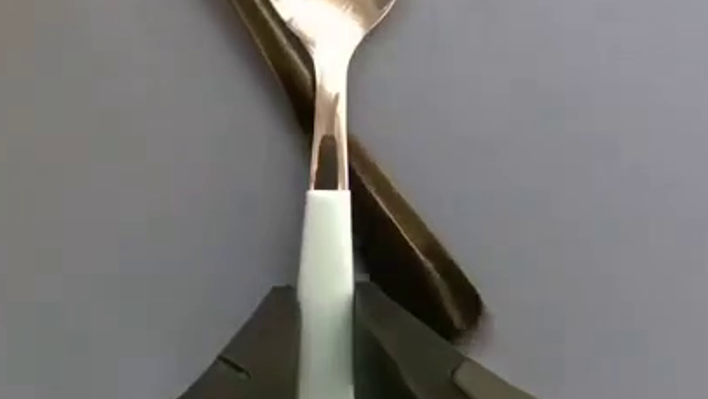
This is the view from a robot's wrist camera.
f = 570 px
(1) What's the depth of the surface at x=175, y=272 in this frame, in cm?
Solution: 11.5 cm.
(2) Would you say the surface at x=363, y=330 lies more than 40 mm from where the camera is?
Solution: Yes.
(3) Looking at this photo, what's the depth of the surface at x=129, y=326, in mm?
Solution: 114 mm.
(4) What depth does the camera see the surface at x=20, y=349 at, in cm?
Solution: 11.3 cm.
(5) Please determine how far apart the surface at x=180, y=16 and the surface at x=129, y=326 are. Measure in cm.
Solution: 6.5 cm.
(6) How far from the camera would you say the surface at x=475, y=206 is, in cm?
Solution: 11.9 cm.
